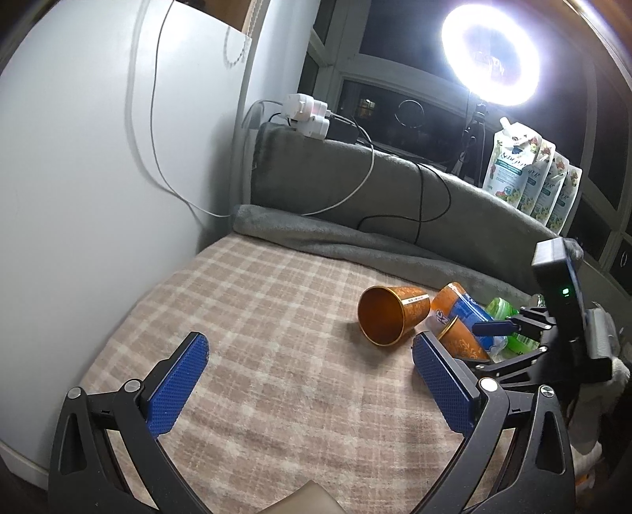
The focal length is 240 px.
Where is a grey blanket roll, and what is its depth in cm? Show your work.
Pixel: (356, 237)
Opposite edges: (378, 271), (388, 236)
Span in pixels = √((388 - 378)² + (271 - 236)²) = 36 px
Actual span ≈ 6.6 cm
Depth = focal length × actual span / span in pixels = 240 × 6.6 / 36 = 44.0 cm
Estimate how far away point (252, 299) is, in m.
0.30
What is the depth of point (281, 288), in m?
0.33
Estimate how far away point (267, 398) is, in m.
0.19
